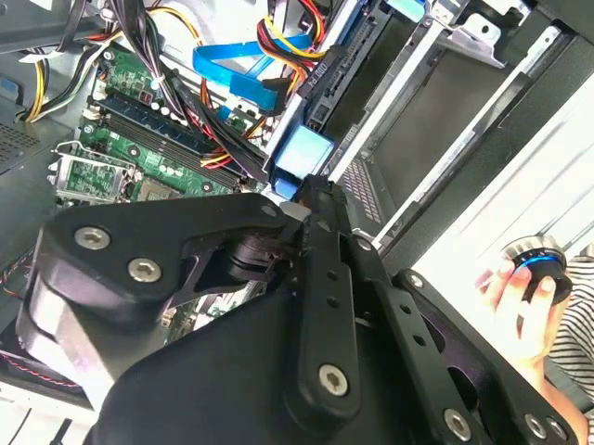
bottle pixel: no bottle in view
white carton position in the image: not in this picture
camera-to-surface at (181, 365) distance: 61 millimetres
